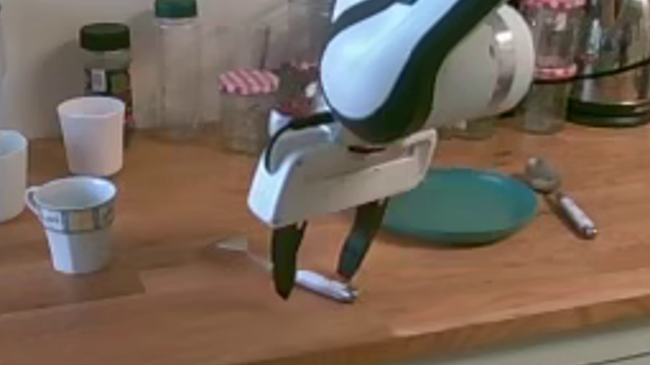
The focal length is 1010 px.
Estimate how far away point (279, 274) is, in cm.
93.8
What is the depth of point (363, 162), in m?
0.90
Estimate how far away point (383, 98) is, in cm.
69.5
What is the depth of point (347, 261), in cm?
99.7
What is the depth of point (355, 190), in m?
0.91
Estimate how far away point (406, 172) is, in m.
0.95
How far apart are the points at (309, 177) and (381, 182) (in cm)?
9.7
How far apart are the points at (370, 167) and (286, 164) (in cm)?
10.8
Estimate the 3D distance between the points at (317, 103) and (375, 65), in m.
0.17
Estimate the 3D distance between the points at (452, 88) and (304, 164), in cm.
16.8
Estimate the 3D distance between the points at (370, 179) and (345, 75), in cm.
22.4
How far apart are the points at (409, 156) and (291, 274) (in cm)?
15.4
